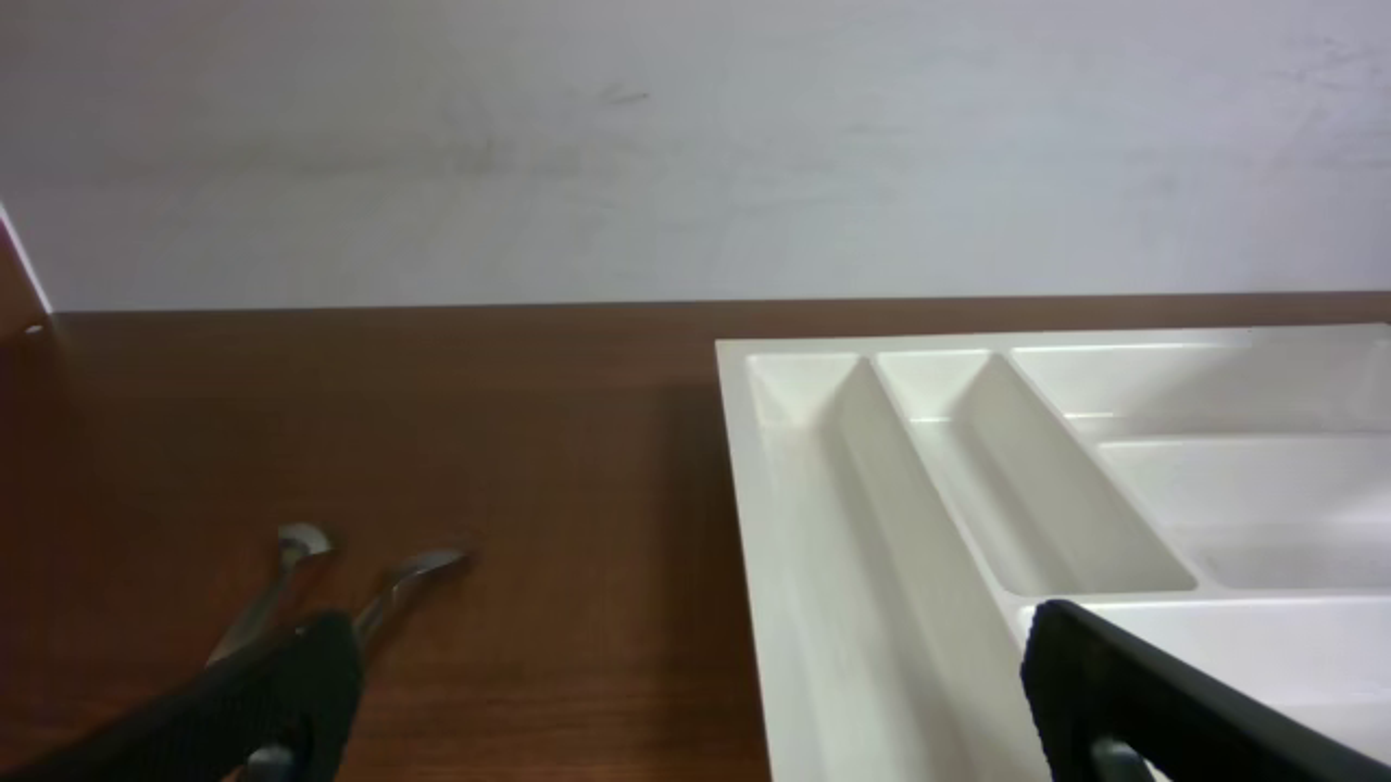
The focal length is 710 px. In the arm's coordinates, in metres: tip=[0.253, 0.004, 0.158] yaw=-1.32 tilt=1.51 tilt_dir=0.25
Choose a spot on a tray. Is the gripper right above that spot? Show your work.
Tray: at (1142, 442)
Going straight down, the gripper lands: below the image
Error right in the image ~ 0.225 m
Error up in the image ~ 0.231 m
Image right, in the arm's axes = (cos(yaw), sin(yaw)) = (cos(-1.32), sin(-1.32)) = (0.248, -0.969)
Image up, in the arm's axes = (-sin(yaw), cos(yaw)) = (0.969, 0.248)
Move = error right * image right + error up * image up = 0.225 * (0.248, -0.969) + 0.231 * (0.969, 0.248) = (0.280, -0.161) m
Goal = tip + move = (0.253, 0.004) + (0.280, -0.161) = (0.533, -0.157) m
Distance to move = sqrt(0.280**2 + (-0.161)**2) = 0.323 m
Lined up (within 0.02 m)? 0.323 >= 0.02, so no
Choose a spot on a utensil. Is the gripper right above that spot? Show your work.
Utensil: at (301, 535)
Going straight down, the gripper lands: below the image
Error right in the image ~ -0.201 m
Error up in the image ~ 0.205 m
Image right, in the arm's axes = (cos(yaw), sin(yaw)) = (cos(-1.32), sin(-1.32)) = (0.248, -0.969)
Image up, in the arm's axes = (-sin(yaw), cos(yaw)) = (0.969, 0.248)
Move = error right * image right + error up * image up = -0.201 * (0.248, -0.969) + 0.205 * (0.969, 0.248) = (0.149, 0.246) m
Goal = tip + move = (0.253, 0.004) + (0.149, 0.246) = (0.402, 0.250) m
Distance to move = sqrt(0.149**2 + 0.246**2) = 0.288 m
Lined up (within 0.02 m)? 0.288 >= 0.02, so no
